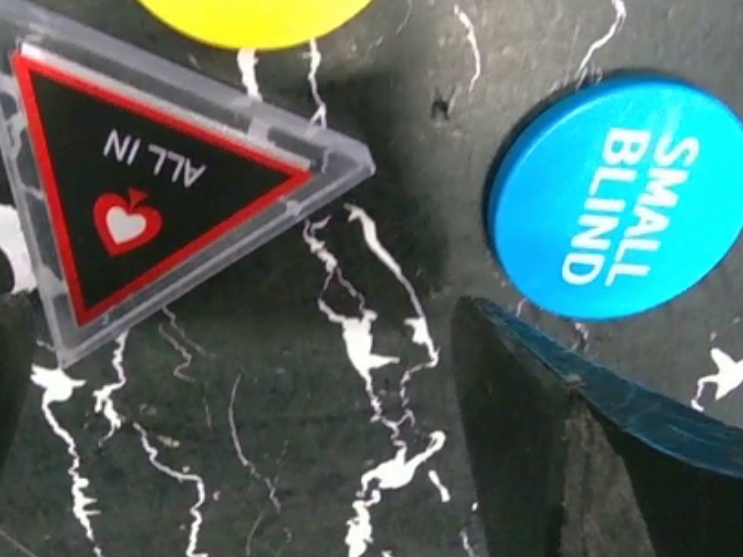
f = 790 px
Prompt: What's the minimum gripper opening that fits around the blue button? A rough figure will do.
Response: Approximately 2 in.

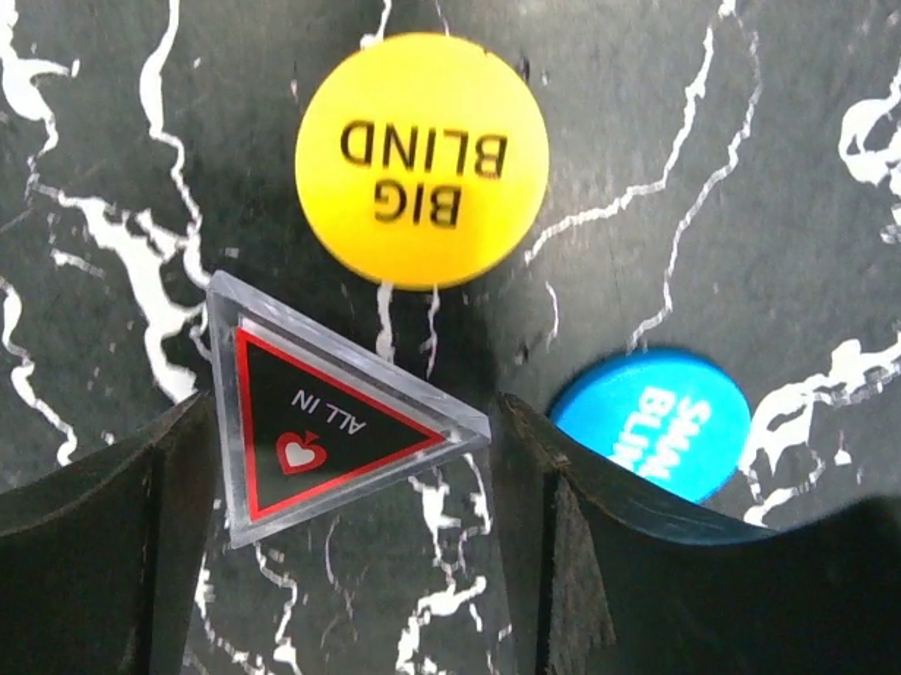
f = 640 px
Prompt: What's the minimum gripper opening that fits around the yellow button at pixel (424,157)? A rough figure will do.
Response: Approximately 2 in.

